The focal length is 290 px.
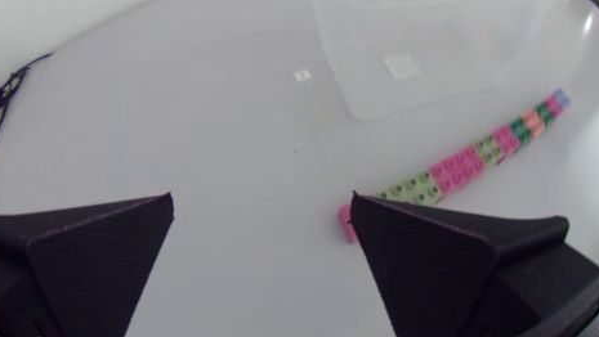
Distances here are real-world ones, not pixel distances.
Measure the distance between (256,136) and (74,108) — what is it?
0.33 meters

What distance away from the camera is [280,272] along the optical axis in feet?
0.83

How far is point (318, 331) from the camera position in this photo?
22.7cm

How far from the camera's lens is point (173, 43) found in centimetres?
40.9

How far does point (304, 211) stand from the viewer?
0.28 m

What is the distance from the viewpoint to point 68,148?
0.33 meters

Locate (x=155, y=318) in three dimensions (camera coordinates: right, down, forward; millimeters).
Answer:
(-132, 152, 233)

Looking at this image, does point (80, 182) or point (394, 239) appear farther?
point (80, 182)

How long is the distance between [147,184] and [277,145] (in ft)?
0.51

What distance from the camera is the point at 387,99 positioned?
32.4 centimetres

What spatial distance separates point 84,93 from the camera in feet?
1.25

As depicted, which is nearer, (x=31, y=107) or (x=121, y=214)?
(x=121, y=214)

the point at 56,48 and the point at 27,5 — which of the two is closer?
the point at 27,5

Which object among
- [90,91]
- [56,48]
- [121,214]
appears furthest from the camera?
[56,48]

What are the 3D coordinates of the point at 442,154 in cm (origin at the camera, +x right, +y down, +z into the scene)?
(15.5, -1.0, 28.9)

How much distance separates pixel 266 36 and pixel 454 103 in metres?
0.28

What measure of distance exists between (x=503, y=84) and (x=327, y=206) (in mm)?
299

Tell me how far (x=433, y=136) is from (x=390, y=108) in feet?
0.19

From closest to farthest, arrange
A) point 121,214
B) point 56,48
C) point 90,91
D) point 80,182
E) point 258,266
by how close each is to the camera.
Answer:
point 121,214 → point 258,266 → point 80,182 → point 90,91 → point 56,48

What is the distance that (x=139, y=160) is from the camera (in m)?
0.31

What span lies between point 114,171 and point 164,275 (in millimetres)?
151

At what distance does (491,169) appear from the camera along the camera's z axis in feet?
0.91

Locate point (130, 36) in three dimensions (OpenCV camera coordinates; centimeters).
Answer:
(-31.2, -24.0, 43.6)
